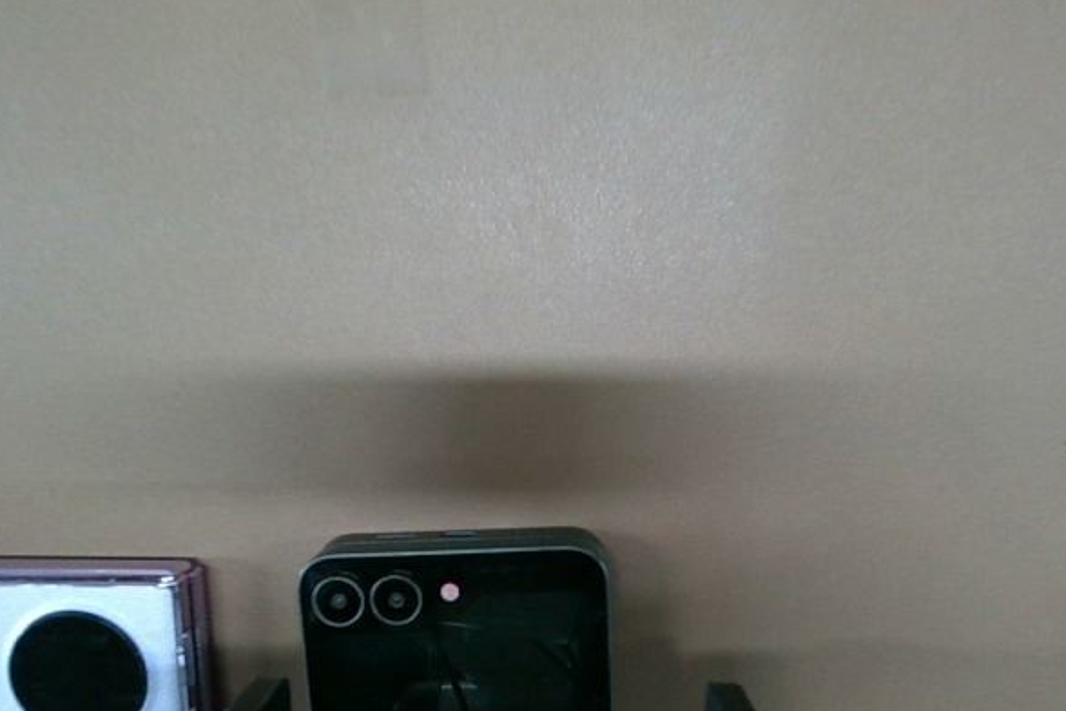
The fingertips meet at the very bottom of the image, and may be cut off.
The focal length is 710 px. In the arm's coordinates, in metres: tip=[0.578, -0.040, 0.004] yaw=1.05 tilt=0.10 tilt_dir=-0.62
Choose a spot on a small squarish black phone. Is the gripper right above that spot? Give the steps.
Small squarish black phone: at (457, 697)
Going straight down, the gripper lands at: (500, 698)
Error right in the image ≈ -0.008 m
Error up in the image ≈ 0.004 m
Image right, in the arm's axes = (cos(yaw), sin(yaw)) = (cos(1.05), sin(1.05)) = (0.498, 0.867)
Image up, in the arm's axes = (-sin(yaw), cos(yaw)) = (-0.867, 0.498)
Move = error right · image right + error up · image up = -0.008 · (0.498, 0.867) + 0.004 · (-0.867, 0.498) = (-0.007, -0.005) m
Goal = tip + move = (0.578, -0.040) + (-0.007, -0.005) = (0.571, -0.045) m
Distance to move = √((-0.007)² + (-0.005)²) = 0.009 m
Lined up (within 0.02 m)? 0.009 < 0.02, so yes
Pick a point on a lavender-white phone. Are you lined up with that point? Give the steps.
Lavender-white phone: at (77, 690)
Going straight down, the gripper lands at: (500, 698)
Error right in the image ≈ -0.098 m
Error up in the image ≈ 0.004 m
Image right, in the arm's axes = (cos(yaw), sin(yaw)) = (cos(1.05), sin(1.05)) = (0.498, 0.867)
Image up, in the arm's axes = (-sin(yaw), cos(yaw)) = (-0.867, 0.498)
Move = error right · image right + error up · image up = -0.098 · (0.498, 0.867) + 0.004 · (-0.867, 0.498) = (-0.052, -0.083) m
Goal = tip + move = (0.578, -0.040) + (-0.052, -0.083) = (0.526, -0.123) m
Distance to move = √((-0.052)² + (-0.083)²) = 0.098 m
Lined up (within 0.02 m)? 0.098 ≥ 0.02, so no
